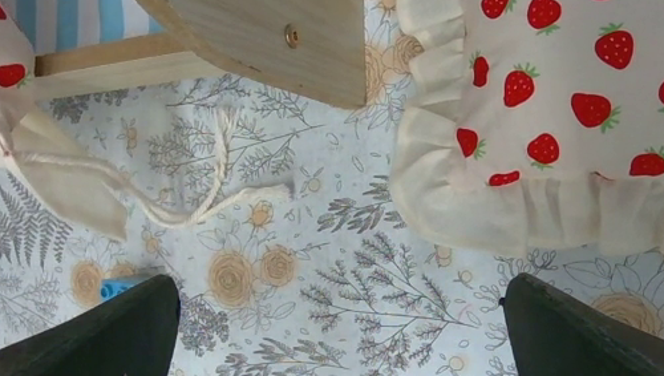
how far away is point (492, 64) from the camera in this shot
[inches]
Roughly 11.6 in.
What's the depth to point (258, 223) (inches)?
Roughly 16.2 in.
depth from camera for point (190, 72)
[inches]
Roughly 13.1 in.
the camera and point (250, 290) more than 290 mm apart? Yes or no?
Yes.
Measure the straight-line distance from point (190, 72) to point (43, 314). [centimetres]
Roughly 30.7 cm.
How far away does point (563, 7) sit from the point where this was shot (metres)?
Roughly 0.271 m.
